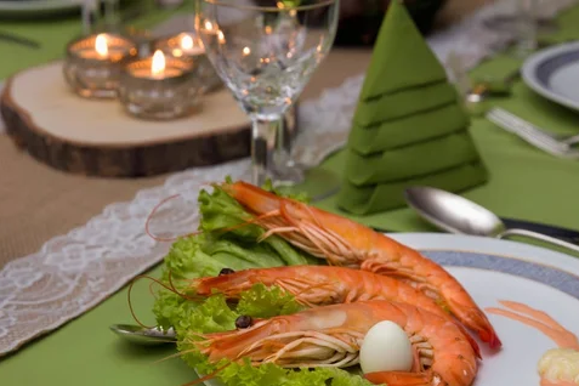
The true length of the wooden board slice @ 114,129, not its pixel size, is 0.227 meters.
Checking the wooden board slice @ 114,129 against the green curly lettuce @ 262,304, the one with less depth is the green curly lettuce.
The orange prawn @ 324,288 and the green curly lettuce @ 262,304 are 0.048 meters apart.
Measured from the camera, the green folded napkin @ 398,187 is 1.074 meters away.
